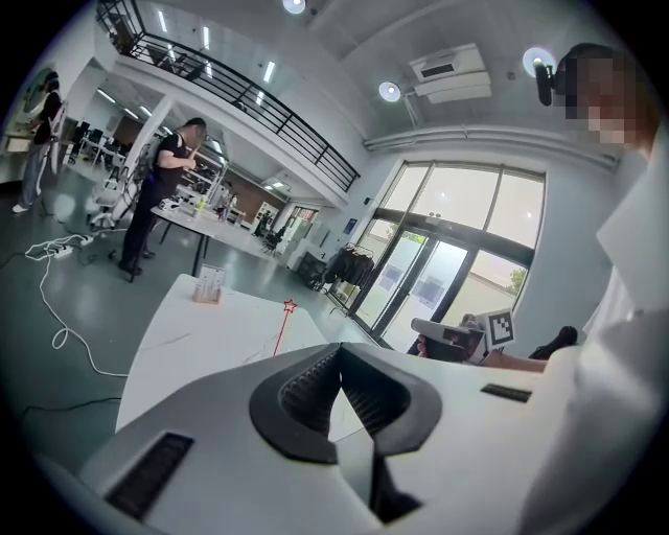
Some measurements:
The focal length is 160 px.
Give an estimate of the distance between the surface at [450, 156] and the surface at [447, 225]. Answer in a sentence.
The actual distance between the surface at [450, 156] and the surface at [447, 225] is close to 2.01 meters.
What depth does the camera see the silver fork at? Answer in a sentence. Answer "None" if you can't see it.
None
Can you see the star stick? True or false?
true
